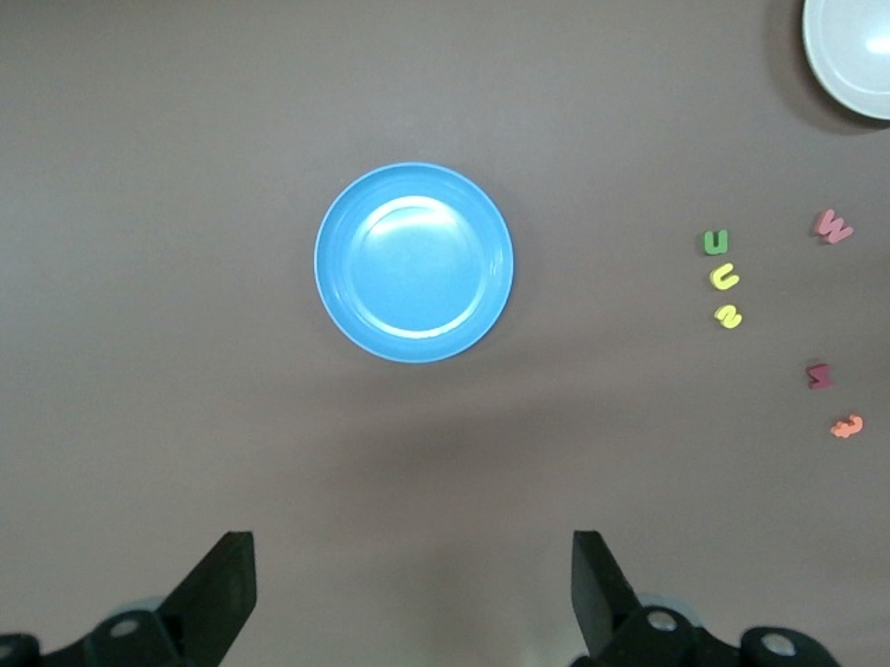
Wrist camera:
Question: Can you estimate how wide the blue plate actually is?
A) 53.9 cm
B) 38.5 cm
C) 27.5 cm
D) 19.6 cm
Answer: D)

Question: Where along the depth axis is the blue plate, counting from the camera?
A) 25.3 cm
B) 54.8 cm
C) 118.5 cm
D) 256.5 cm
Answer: B)

